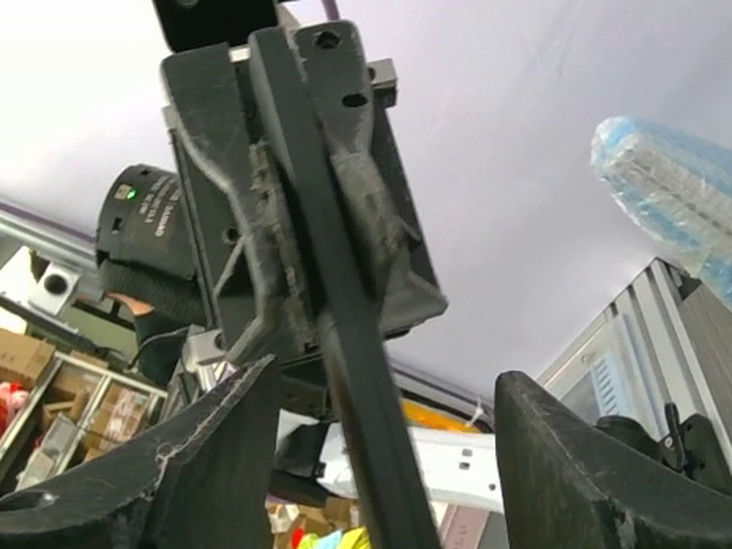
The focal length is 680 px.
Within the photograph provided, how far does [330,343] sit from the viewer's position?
13.7 cm

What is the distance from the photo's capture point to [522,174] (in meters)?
0.687

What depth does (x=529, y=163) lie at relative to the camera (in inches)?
26.70

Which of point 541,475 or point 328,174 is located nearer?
point 541,475

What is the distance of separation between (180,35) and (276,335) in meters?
0.134

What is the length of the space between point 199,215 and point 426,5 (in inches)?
17.80

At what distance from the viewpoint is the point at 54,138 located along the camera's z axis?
2.340 feet

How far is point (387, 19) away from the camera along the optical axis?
0.607 m

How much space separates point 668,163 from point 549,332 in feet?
1.244

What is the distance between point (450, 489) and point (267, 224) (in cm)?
39.8

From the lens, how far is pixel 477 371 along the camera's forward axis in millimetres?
866

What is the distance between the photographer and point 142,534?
0.074 metres

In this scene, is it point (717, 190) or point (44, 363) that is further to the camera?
point (44, 363)

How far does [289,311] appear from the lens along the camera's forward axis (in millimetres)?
145

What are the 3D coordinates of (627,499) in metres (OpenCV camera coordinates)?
(0.029, 0.025, 0.073)

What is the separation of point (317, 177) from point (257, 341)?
4.2 cm

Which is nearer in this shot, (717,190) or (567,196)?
(717,190)

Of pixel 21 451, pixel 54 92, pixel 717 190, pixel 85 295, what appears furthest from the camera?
pixel 21 451

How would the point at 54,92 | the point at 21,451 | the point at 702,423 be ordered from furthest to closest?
the point at 21,451
the point at 54,92
the point at 702,423

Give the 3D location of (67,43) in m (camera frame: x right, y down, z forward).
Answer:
(-0.276, -0.213, 0.650)

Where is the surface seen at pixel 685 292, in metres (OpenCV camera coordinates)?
(0.332, 0.019, 0.691)

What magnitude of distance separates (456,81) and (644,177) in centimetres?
22.6

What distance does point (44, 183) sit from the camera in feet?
2.458
